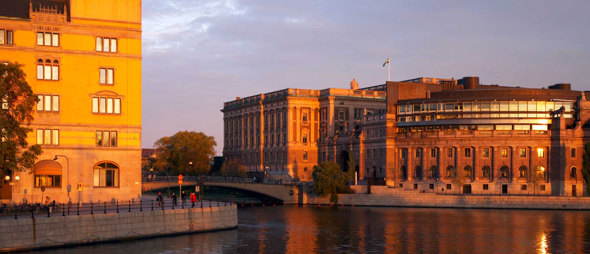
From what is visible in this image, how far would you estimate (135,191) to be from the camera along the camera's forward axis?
261 ft

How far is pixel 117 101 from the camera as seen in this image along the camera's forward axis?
79.1 metres

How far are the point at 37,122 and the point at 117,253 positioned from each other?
913 inches

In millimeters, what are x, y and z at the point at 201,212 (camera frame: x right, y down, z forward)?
(-8578, 7913, 71875)

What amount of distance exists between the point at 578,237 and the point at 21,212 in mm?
51375

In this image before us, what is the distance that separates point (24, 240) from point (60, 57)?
26.0 m

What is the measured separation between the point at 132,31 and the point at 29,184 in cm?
1824

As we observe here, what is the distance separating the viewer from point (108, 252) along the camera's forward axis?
5809 cm

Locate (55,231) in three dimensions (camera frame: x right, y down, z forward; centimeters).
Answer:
(-1770, 775, 5781)

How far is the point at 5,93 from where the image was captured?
65.2 meters

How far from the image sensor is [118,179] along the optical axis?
78938mm

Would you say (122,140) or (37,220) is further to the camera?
(122,140)

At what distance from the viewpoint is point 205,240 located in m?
67.1

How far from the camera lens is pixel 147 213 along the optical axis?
6606 centimetres

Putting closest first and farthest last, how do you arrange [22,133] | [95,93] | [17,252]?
[17,252] → [22,133] → [95,93]

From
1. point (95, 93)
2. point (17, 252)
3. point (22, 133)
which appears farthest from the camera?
point (95, 93)

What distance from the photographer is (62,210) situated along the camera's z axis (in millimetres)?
67062

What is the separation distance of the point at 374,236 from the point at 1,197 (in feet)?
119

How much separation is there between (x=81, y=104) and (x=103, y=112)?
2.39 metres

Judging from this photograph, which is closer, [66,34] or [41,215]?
[41,215]

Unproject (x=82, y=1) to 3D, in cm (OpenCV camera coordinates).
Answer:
(-2116, -1248, 7781)

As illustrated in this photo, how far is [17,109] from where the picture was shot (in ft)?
216

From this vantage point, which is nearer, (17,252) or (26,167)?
(17,252)
